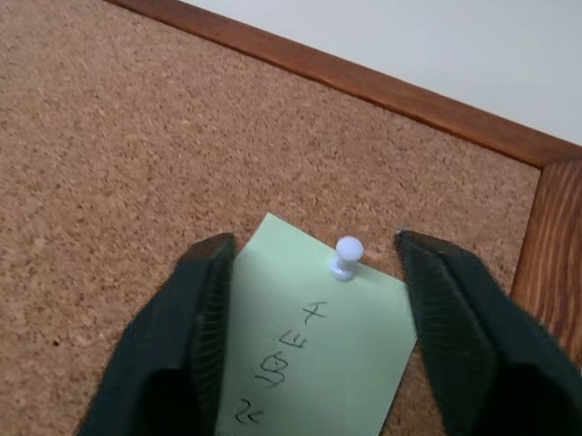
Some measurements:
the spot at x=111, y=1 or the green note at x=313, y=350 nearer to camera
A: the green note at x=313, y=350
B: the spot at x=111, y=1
A
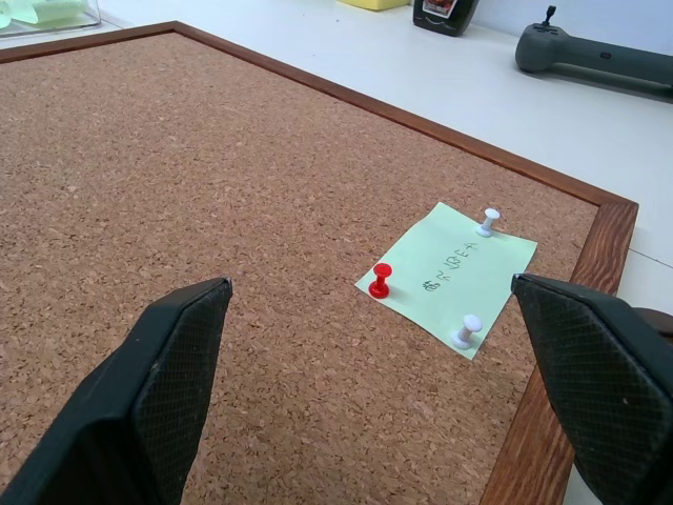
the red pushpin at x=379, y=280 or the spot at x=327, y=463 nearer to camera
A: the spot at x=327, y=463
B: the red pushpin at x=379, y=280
A
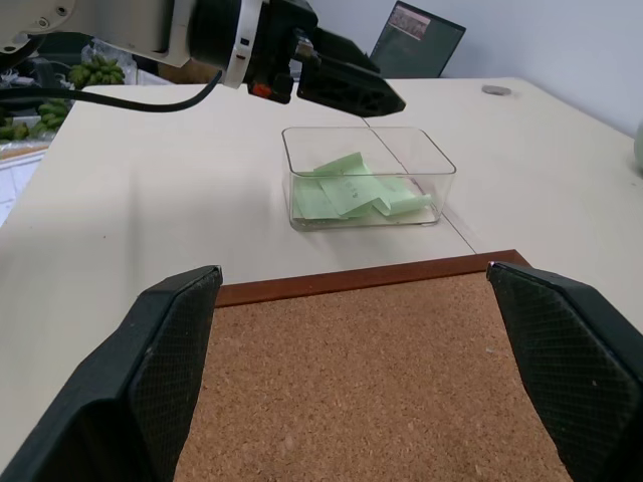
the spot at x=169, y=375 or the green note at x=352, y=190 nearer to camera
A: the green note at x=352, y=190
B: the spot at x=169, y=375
B
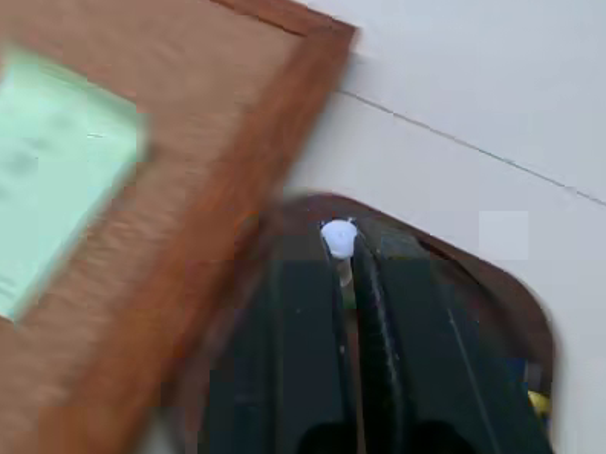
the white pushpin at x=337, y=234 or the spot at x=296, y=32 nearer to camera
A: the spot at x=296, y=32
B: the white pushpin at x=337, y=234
B
